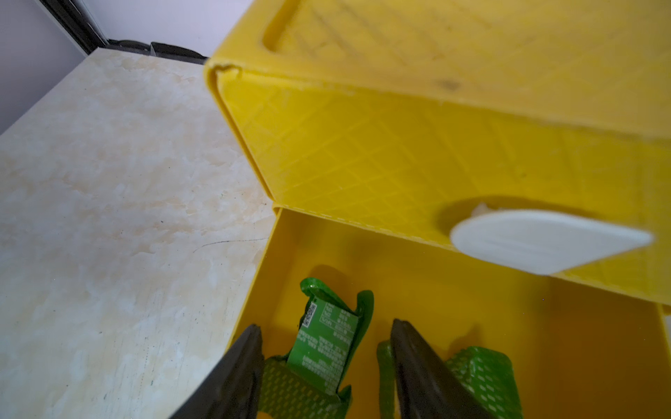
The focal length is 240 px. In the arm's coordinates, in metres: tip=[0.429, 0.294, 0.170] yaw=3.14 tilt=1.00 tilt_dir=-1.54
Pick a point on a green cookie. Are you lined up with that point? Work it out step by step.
Green cookie: pixel (326, 348)
Going straight down, the gripper lands at: (333, 340)
Offset right in the image ≈ -0.004 m
Offset up in the image ≈ -0.004 m
Image right, in the arm's axes = (cos(yaw), sin(yaw)) = (cos(3.14), sin(3.14)) = (-1.000, 0.002)
Image up, in the arm's axes = (-sin(yaw), cos(yaw)) = (-0.002, -1.000)
Move = offset right × image right + offset up × image up = -0.004 × (-1.000, 0.002) + (-0.004) × (-0.002, -1.000) = (0.004, 0.004) m
Target = tip + move = (0.429, 0.294) + (0.004, 0.004) = (0.433, 0.298) m
Length of the move = √(0.004² + 0.004²) = 0.006 m
Lined up (within 0.02 m)? 0.006 < 0.02, so yes
